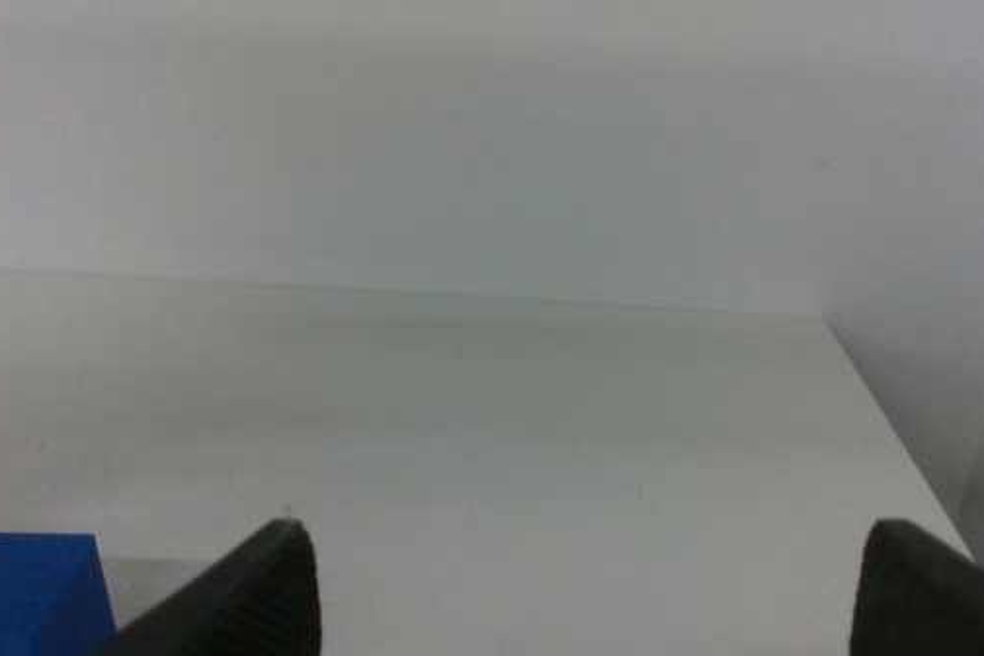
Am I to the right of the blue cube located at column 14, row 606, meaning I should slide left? yes
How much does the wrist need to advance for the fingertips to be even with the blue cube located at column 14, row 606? 13.1 cm or so.
